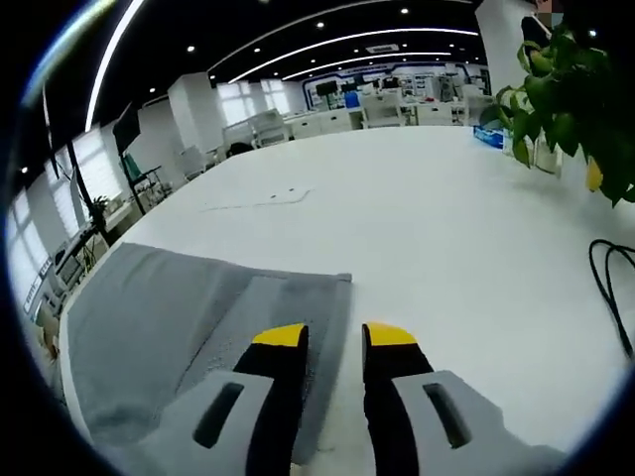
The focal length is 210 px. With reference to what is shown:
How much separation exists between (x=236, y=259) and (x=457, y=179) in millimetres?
332

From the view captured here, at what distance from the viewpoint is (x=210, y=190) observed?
526 millimetres

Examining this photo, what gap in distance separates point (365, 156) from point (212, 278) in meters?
0.393

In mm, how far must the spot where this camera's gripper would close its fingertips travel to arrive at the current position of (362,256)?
75

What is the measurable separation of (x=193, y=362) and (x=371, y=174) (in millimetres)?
363

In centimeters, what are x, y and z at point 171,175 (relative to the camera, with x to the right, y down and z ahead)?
(-354.3, -126.0, 364.6)

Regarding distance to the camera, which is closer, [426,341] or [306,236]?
[426,341]

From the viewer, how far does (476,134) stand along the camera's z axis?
1.510 feet

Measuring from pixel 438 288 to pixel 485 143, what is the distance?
20.83 inches

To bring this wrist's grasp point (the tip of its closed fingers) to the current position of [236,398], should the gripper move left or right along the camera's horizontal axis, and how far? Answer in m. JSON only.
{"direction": "left", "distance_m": 0.042}

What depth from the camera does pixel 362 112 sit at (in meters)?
2.283

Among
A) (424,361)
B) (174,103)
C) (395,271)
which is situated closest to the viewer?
(424,361)

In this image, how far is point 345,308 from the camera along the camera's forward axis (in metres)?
0.149

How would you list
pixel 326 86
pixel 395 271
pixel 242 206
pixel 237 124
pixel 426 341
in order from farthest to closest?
1. pixel 326 86
2. pixel 237 124
3. pixel 242 206
4. pixel 395 271
5. pixel 426 341

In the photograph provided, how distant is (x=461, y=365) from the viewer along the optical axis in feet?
0.292

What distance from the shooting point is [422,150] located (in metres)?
0.422

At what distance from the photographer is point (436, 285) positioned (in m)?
0.145

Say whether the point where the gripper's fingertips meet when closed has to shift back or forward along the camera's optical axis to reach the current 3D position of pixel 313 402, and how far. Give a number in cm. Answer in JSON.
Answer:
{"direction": "back", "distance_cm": 3.4}

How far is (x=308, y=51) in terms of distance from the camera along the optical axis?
416.8 centimetres

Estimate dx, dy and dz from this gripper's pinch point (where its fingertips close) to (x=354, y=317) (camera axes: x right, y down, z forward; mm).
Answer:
(8, 7, 13)

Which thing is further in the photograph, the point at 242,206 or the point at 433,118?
the point at 433,118

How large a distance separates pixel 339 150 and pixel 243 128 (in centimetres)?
261.8

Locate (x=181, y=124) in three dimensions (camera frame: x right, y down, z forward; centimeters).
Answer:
(-309.4, -223.9, 318.9)

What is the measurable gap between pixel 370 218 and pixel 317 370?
0.567 feet

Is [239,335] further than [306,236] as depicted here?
No

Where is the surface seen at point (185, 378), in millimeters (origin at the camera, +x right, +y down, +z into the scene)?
(-116, 120, 108)

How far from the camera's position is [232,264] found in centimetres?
22.3
